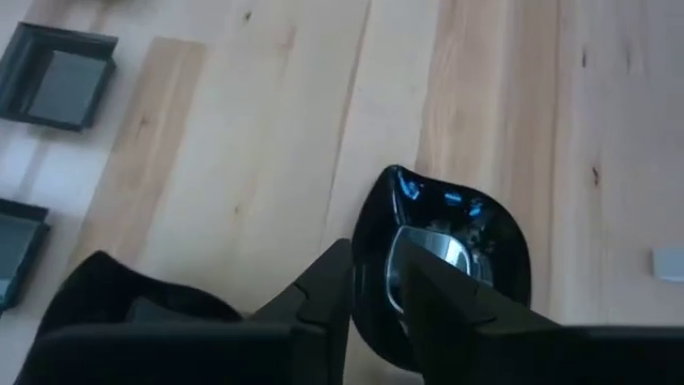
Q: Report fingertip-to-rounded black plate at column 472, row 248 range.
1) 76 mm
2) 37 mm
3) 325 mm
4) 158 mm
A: 1) 76 mm
